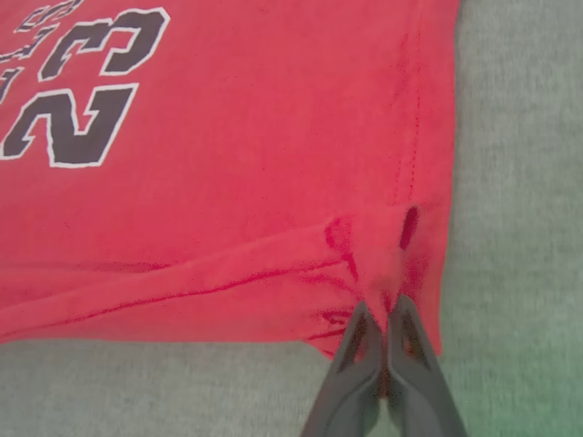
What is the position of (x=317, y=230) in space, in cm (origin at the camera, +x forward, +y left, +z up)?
(12.4, -0.8, -0.4)

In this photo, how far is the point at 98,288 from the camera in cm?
15.6

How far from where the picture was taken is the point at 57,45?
0.256 metres

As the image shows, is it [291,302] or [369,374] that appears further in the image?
[291,302]

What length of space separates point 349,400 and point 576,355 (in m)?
0.068

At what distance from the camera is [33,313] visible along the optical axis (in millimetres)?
169

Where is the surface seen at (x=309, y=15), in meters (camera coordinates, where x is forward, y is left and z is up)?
(0.170, -0.008, 0.083)

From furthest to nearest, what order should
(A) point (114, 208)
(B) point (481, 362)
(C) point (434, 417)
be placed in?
(A) point (114, 208), (B) point (481, 362), (C) point (434, 417)

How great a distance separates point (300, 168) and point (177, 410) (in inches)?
3.64

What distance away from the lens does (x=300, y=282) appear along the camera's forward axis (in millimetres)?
124

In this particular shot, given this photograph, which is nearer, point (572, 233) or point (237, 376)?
point (572, 233)

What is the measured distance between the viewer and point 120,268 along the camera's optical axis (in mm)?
162

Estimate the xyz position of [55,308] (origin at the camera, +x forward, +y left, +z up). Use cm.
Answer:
(16.3, 8.4, -3.3)

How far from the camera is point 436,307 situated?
110 mm

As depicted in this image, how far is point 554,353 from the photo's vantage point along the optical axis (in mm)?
94

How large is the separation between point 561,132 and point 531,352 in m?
0.069

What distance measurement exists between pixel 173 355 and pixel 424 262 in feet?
0.310

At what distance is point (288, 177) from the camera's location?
0.142 m

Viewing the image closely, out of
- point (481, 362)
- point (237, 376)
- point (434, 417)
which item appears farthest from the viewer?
point (237, 376)

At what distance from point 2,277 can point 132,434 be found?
0.286 ft

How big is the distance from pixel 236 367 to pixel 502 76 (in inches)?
5.30

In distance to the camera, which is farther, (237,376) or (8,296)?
(8,296)

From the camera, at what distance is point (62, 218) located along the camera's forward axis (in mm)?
188
